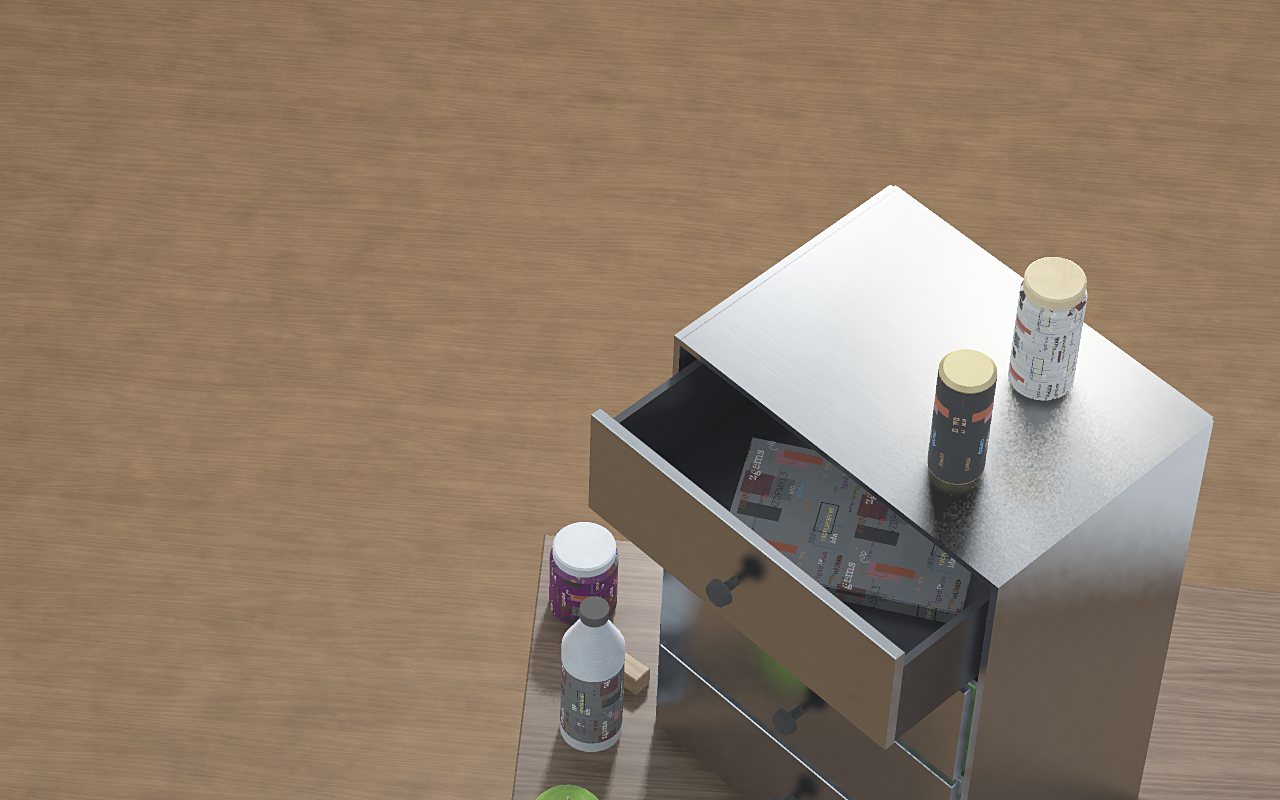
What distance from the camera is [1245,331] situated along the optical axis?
5.832 meters

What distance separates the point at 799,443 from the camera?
393.3 cm

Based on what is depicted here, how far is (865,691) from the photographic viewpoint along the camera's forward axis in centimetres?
366.3

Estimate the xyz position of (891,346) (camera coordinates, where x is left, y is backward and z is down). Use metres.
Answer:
(-0.237, -3.827, -0.050)

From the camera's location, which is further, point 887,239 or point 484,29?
point 484,29

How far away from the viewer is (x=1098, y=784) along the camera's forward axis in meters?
4.111

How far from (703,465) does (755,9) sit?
2.437 m

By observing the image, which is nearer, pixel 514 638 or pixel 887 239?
pixel 887 239

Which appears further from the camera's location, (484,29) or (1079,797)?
(484,29)

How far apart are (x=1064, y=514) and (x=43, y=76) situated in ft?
9.190

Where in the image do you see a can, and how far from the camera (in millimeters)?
(962, 416), 3640 millimeters

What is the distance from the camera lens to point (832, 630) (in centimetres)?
364.9

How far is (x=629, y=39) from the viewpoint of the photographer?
20.346 ft

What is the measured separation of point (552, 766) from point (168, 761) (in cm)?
117.6

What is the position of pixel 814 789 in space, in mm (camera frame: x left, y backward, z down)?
(-175, -4069, 390)

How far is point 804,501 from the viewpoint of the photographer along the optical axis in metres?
3.862

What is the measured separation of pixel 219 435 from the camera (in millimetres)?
5650

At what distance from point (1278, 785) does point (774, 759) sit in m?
0.548
